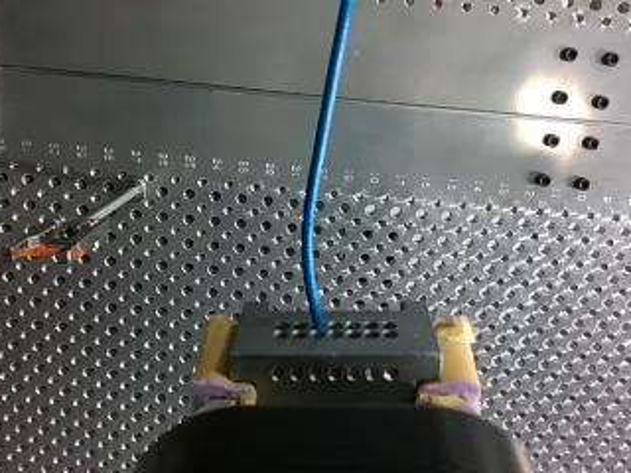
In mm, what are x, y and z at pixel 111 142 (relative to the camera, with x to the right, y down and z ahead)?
(-151, -69, 446)

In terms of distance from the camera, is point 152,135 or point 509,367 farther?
point 509,367

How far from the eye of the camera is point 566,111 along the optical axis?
1.429 ft

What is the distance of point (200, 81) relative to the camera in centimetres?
43.3

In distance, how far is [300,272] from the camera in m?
0.47

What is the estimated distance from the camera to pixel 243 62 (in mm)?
429

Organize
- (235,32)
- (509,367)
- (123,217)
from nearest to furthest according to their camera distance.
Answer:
1. (235,32)
2. (123,217)
3. (509,367)

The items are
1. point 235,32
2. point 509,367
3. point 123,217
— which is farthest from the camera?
point 509,367

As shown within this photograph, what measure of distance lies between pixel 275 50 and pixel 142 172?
13.4 centimetres

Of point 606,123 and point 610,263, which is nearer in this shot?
point 606,123

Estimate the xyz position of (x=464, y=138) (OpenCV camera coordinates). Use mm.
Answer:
(111, -73, 442)

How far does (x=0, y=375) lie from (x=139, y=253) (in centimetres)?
16.5

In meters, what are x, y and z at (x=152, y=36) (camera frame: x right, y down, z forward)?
(-0.114, -0.140, 0.425)

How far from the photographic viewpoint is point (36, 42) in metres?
0.43

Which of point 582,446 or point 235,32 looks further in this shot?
point 582,446

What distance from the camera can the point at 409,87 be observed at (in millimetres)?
433

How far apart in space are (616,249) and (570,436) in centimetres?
17.3

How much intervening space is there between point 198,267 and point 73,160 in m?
0.12

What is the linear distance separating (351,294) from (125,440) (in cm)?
23.7

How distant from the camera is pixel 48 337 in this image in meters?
0.49

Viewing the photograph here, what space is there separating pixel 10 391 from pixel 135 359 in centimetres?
11.0

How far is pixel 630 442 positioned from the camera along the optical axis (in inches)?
20.30

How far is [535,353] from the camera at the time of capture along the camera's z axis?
493 mm
